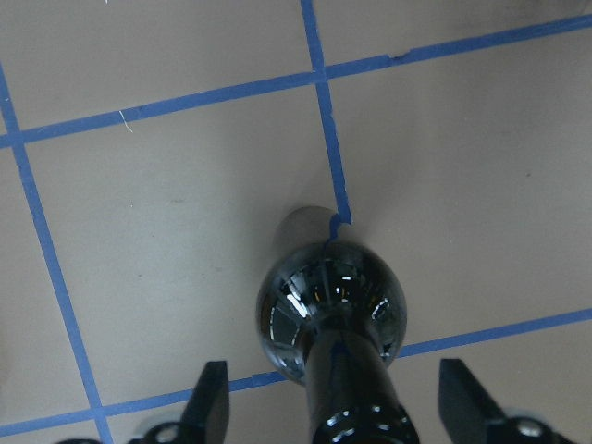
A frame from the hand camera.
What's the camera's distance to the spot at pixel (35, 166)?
33.4 cm
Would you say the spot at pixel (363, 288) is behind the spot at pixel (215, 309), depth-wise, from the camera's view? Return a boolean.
false
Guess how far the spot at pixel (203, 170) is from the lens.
33.7 cm
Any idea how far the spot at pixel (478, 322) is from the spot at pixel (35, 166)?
38.4 cm
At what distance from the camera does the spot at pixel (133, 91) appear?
32.6 cm
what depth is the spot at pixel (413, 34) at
32.4 cm
